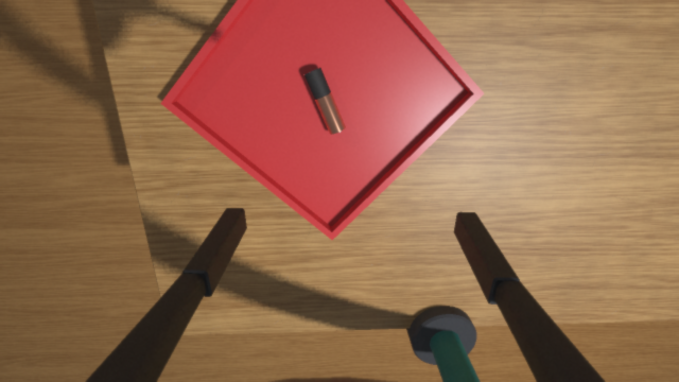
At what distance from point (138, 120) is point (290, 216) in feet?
0.630

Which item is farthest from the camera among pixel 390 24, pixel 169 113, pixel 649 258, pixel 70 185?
pixel 70 185

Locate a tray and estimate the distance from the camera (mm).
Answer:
(281, 113), 363 mm

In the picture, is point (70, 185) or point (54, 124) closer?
point (54, 124)

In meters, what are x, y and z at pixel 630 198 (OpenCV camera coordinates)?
(0.356, 0.010, 0.421)

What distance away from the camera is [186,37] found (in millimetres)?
336

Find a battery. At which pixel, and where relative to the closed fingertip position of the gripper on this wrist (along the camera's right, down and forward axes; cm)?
(325, 101), offset (-1.8, -10.0, 22.4)

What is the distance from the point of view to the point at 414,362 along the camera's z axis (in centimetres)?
141.7

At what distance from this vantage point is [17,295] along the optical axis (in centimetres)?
122.2

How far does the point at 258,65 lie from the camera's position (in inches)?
13.60

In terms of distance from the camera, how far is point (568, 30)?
1.143 ft

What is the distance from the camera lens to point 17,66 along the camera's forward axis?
3.127 ft

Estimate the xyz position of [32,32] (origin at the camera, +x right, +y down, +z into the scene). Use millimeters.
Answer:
(-825, -426, 925)

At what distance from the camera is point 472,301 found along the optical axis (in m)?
0.469

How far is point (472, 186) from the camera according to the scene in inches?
16.00

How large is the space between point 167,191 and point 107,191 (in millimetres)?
887

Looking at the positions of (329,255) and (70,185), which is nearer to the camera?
(329,255)

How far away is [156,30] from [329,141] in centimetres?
19.9

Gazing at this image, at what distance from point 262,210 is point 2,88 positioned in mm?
1076
